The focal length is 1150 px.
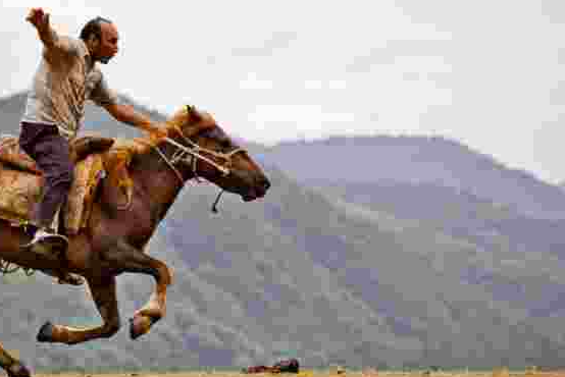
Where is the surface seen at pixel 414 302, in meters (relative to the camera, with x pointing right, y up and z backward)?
(8.94, -7.72, -78.57)

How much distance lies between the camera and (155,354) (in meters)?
52.2

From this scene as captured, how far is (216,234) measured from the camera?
71.6 meters

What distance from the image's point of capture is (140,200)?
41.3ft

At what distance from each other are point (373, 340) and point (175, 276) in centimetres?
1304

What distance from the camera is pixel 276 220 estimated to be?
7986cm

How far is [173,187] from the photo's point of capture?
13.0 m

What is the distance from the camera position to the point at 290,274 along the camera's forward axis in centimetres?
7251

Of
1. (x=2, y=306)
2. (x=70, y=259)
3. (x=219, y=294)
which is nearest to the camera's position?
(x=70, y=259)

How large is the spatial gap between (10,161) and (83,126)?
184ft

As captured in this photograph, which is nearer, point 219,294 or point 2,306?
point 2,306

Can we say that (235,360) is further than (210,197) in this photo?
No

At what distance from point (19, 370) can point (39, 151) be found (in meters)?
2.52

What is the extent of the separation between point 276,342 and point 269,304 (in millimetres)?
5065

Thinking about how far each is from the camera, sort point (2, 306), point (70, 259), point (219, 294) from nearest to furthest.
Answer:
point (70, 259)
point (2, 306)
point (219, 294)

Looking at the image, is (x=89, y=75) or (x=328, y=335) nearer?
(x=89, y=75)

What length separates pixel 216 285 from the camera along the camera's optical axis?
221ft

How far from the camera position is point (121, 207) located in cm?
1240

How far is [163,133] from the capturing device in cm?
1298

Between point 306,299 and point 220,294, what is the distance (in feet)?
23.8

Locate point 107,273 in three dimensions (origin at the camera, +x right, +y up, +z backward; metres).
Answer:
(-1.89, -0.92, -12.31)

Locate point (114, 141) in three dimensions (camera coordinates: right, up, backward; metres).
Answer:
(-1.89, 0.54, -12.89)

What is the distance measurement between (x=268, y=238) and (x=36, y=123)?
62.5m
